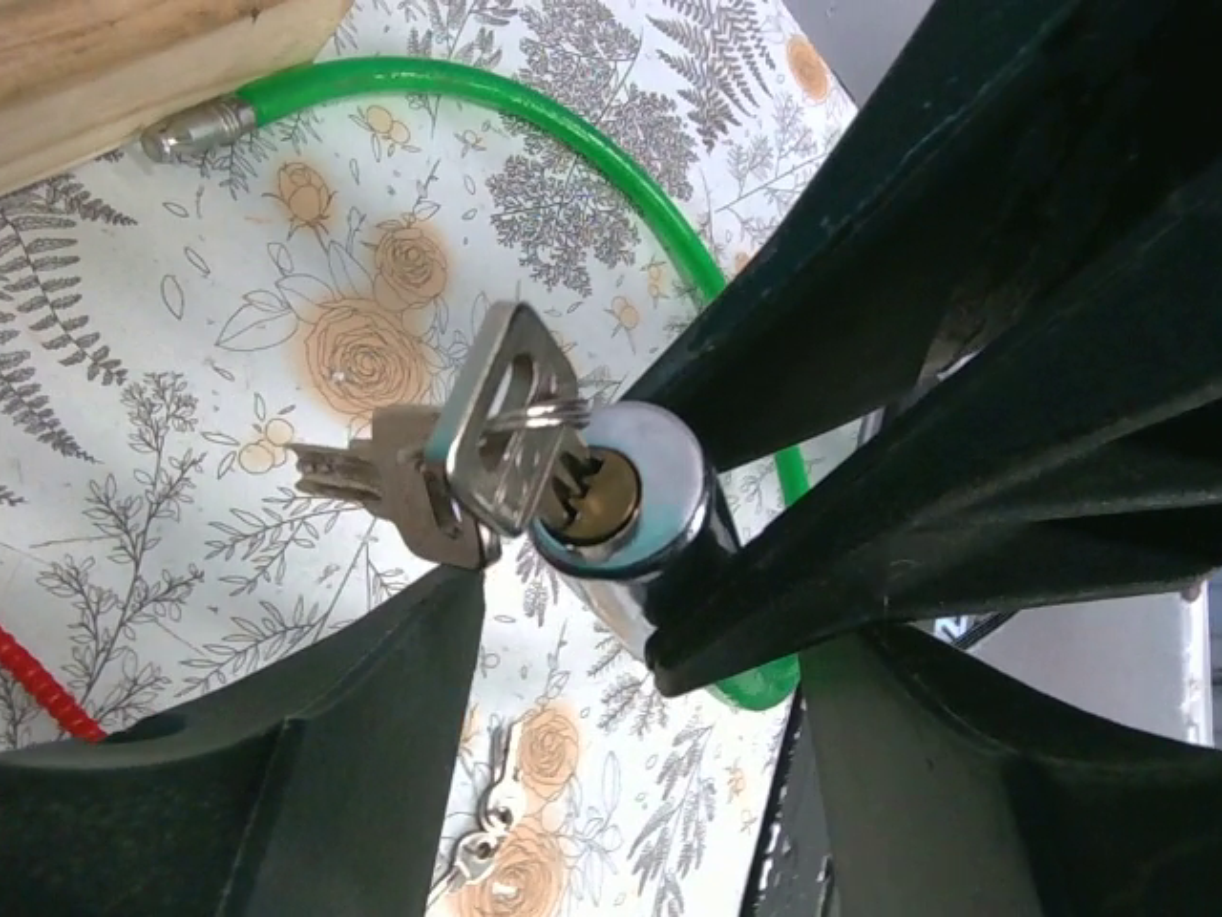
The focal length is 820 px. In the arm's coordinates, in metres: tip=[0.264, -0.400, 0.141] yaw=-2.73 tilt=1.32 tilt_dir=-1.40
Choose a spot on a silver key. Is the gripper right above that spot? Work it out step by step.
Silver key: at (514, 377)
Going straight down, the gripper lands at: (639, 570)
Error right in the image ≈ -0.059 m
Error up in the image ≈ 0.002 m
Image right, in the arm's axes = (cos(yaw), sin(yaw)) = (cos(-2.73), sin(-2.73)) = (-0.916, -0.400)
Image up, in the arm's axes = (-sin(yaw), cos(yaw)) = (0.400, -0.916)
Move = error right · image right + error up · image up = -0.059 · (-0.916, -0.400) + 0.002 · (0.400, -0.916) = (0.055, 0.022) m
Target = tip + move = (0.264, -0.400) + (0.055, 0.022) = (0.319, -0.378) m
Distance to move = √(0.055² + 0.022²) = 0.059 m
Lined up (within 0.02 m)? 0.059 ≥ 0.02, so no
